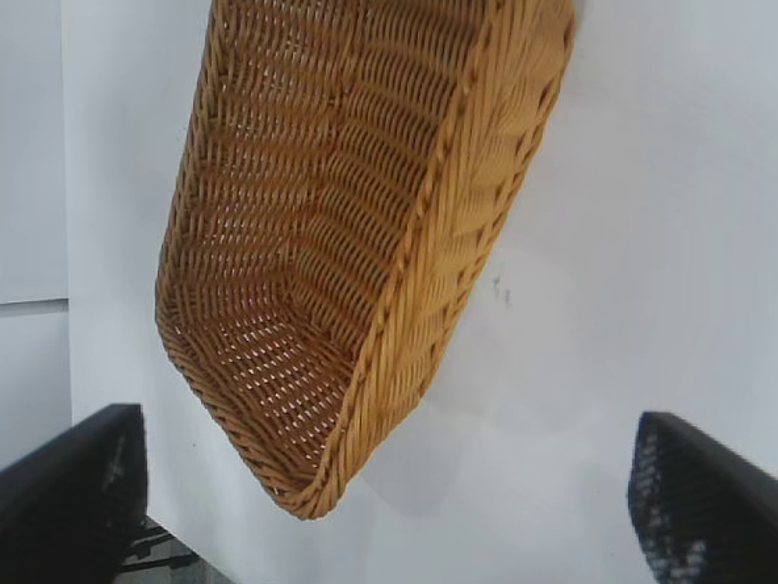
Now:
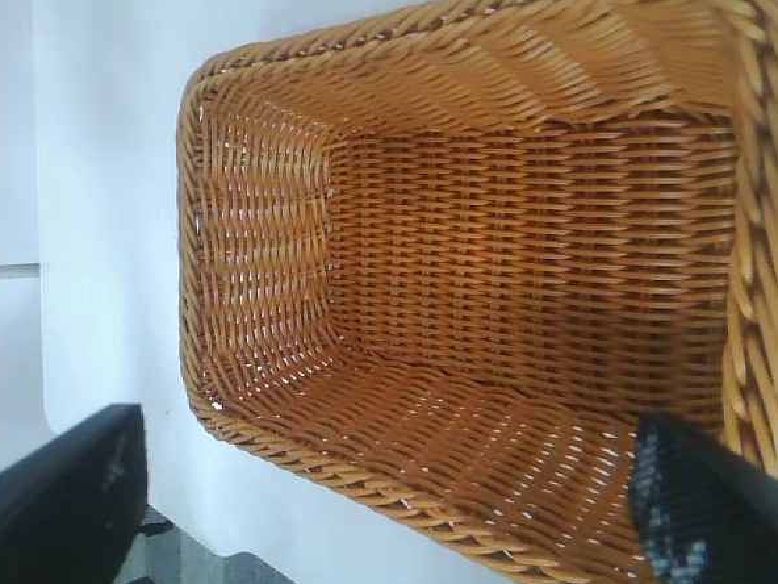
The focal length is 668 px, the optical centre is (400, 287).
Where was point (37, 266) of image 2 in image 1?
[66, 301]
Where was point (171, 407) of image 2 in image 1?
[195, 438]
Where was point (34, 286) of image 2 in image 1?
[63, 321]
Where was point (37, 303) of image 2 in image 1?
[65, 337]
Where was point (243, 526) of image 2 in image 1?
[268, 558]
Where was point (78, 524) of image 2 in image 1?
on the gripper
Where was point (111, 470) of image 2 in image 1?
on the gripper
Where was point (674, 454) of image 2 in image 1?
on the gripper
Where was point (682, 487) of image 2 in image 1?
on the gripper
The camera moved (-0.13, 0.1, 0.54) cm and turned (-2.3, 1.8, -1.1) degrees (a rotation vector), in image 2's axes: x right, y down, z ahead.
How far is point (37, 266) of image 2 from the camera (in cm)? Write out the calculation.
Match in image 1: (66, 301)
Lens distortion: small
With the camera's turn undone = (66, 301) rotated by (2.3, -1.8, 1.1) degrees = (39, 267)
Disparity in x = 39 - 37 = 2 px, too small to triangulate
Depth by eye ≈ 70.7 cm
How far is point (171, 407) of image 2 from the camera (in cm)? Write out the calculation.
Match in image 1: (195, 438)
Lens distortion: small
With the camera's turn undone = (195, 438) rotated by (2.3, -1.8, 1.1) degrees = (171, 407)
Disparity in x = 171 - 171 = 0 px, too small to triangulate
Depth by eye ≈ 53.3 cm
